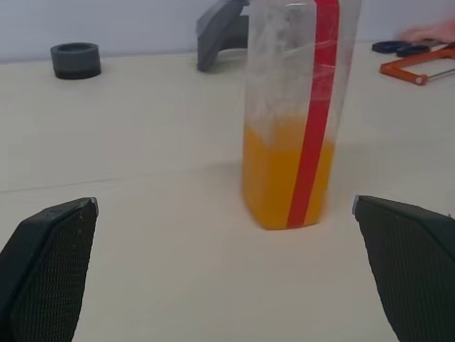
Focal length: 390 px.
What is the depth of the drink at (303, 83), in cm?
21.8
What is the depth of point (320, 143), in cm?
21.1
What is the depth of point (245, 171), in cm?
25.7
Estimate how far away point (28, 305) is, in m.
0.064
